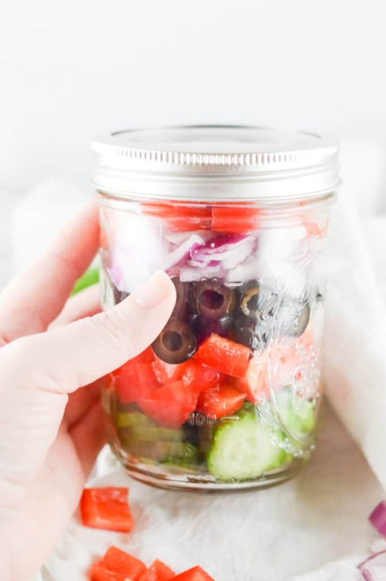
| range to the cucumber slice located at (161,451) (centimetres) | 41.1 |
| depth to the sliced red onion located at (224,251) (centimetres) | 38.2 |
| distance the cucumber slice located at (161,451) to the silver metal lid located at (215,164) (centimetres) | 11.3 |
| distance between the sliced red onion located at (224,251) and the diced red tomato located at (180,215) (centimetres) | 2.1 |
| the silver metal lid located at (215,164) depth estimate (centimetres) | 37.5 |
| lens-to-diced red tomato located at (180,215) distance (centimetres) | 38.7 |
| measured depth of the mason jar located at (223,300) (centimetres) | 38.6 |
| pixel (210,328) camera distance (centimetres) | 38.9 |
